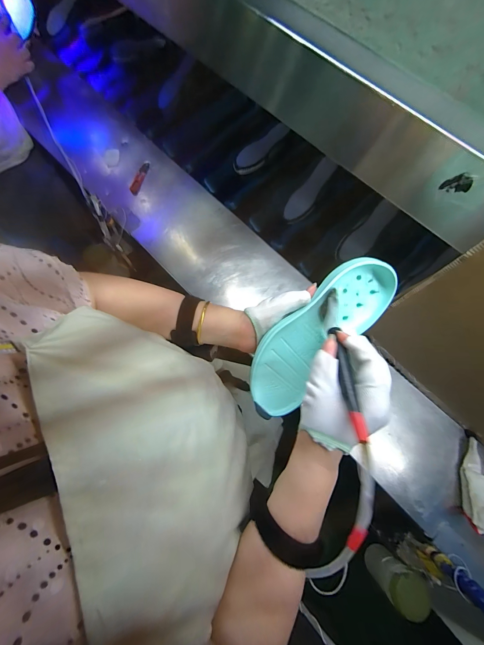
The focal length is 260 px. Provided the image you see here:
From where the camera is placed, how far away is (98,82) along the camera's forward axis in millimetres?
899

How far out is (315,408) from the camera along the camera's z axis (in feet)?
0.814

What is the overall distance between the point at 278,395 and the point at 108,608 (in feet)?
0.750

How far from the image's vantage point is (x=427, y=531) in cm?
49.9

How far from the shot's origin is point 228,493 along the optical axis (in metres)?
0.239

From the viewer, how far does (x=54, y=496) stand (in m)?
0.155

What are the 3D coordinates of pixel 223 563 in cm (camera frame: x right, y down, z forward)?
(-1.5, 19.8, 21.6)

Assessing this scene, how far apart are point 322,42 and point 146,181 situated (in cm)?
58.9

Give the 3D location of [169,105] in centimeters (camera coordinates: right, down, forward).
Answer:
(-23.8, -71.1, 86.1)

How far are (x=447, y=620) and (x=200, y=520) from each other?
3.060 ft

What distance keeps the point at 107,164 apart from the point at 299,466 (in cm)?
88.6

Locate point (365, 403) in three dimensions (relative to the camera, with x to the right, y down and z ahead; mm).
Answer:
(111, 73, 236)

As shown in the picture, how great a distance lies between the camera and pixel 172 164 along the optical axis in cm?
74.7

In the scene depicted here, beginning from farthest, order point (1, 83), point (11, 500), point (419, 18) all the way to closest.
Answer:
point (1, 83) > point (419, 18) > point (11, 500)

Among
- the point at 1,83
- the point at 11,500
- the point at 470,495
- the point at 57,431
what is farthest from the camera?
the point at 1,83

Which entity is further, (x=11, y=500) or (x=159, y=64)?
(x=159, y=64)

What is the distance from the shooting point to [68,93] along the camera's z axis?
81.2cm

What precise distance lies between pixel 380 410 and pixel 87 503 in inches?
9.00

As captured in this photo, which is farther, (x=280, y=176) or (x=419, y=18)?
(x=280, y=176)

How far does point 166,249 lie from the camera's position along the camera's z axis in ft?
2.279

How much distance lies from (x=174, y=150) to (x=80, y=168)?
10.93 inches

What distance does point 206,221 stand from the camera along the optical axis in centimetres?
70.8

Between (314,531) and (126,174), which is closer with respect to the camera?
(314,531)
